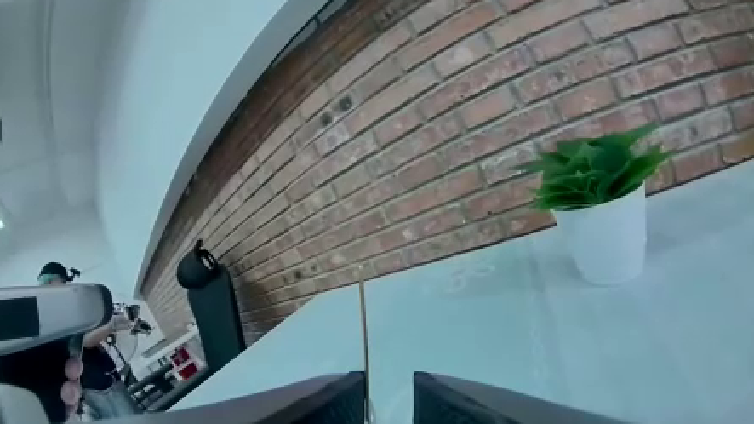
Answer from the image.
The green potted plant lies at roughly 8 inches from the camera.
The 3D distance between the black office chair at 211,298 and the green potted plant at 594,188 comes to 48 inches.
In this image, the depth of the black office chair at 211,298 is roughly 37 inches.
